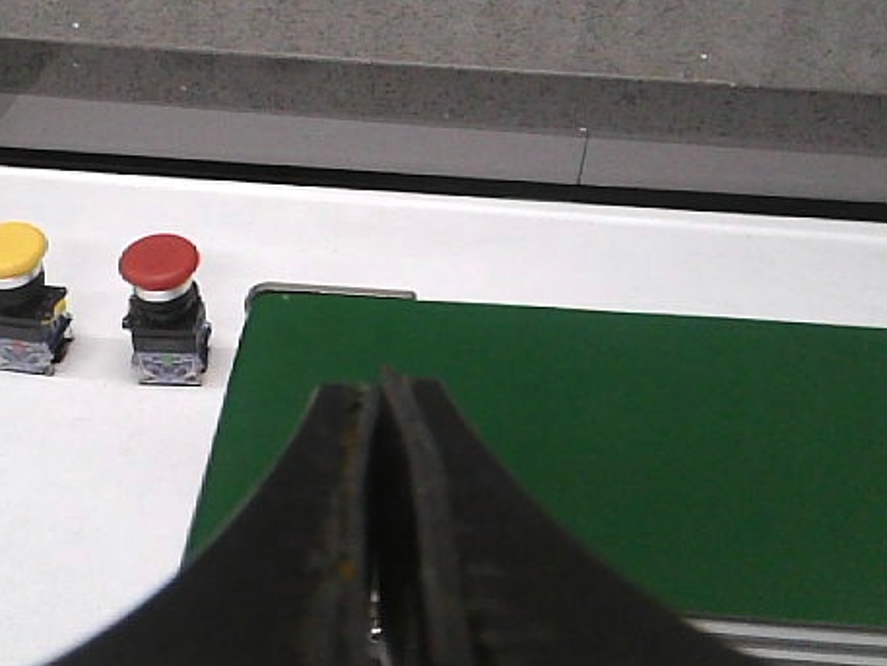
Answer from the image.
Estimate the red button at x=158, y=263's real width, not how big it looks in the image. ~3.7 cm
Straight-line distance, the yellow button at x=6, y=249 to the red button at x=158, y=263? ~7.5 cm
